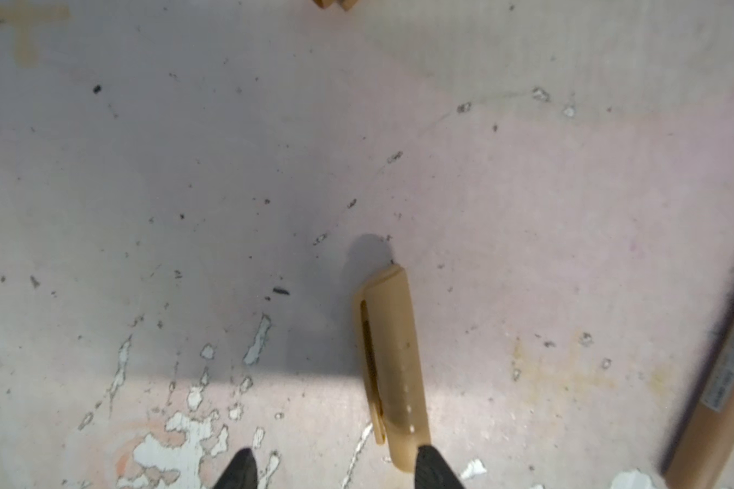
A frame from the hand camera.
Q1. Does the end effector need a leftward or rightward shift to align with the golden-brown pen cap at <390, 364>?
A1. right

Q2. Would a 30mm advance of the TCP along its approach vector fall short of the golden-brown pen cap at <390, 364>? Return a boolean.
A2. false

